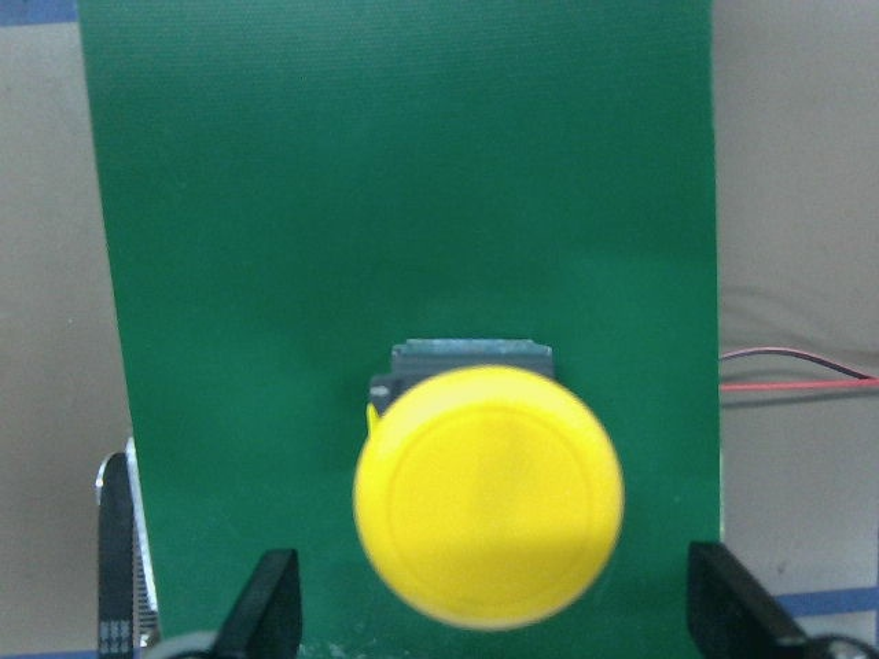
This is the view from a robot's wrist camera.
The end effector points straight at the yellow button at (488, 496) after shifting 2mm to the left and 25mm up.
